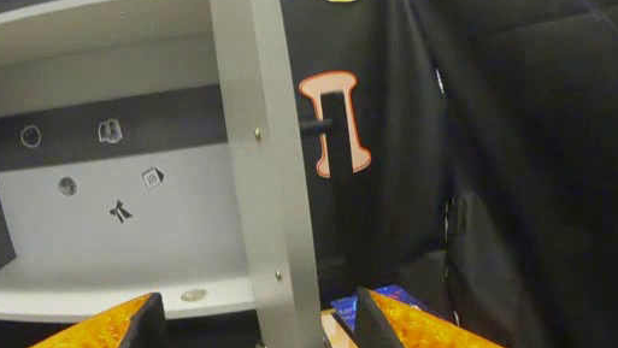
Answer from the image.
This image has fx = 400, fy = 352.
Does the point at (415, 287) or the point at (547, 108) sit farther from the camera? The point at (415, 287) is more distant.
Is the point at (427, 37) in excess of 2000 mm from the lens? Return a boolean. false
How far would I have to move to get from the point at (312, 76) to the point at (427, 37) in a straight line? The distance is about 356 mm.
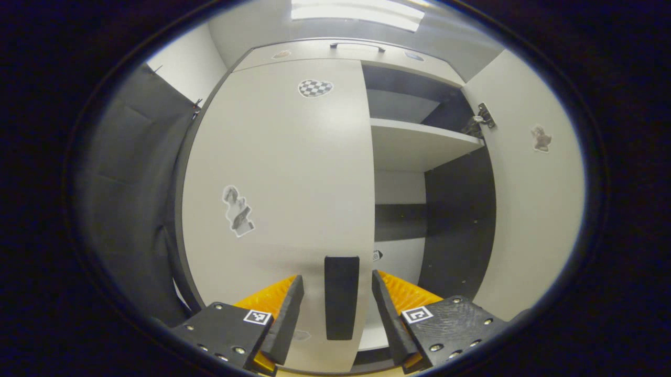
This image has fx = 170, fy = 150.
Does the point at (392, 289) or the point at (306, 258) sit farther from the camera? The point at (306, 258) is more distant.
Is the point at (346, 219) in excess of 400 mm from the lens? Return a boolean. false
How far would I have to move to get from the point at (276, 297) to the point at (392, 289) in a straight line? The distance is about 87 mm.
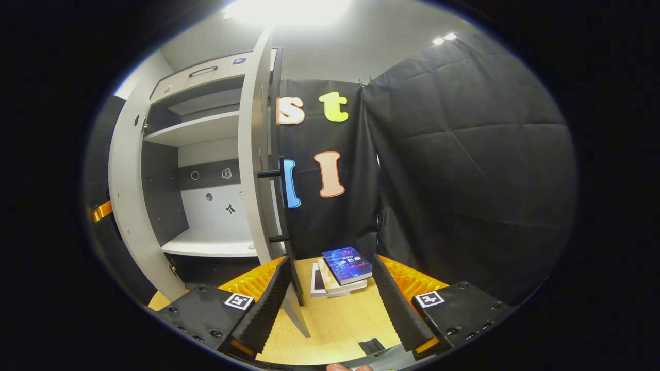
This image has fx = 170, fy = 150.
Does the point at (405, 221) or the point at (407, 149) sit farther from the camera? The point at (405, 221) is more distant.
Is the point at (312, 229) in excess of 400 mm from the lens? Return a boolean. true
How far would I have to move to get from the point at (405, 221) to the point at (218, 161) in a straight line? The distance is about 1000 mm.
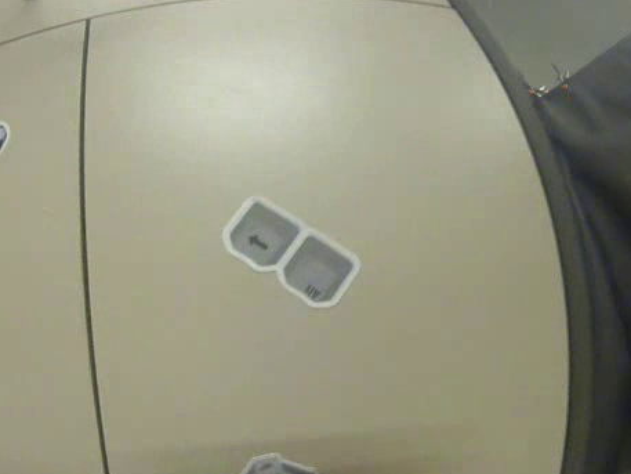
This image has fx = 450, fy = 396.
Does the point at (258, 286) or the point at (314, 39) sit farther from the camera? The point at (314, 39) is more distant.
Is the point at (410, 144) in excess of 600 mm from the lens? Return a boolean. false
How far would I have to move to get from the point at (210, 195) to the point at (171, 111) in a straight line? The distance is about 62 mm.
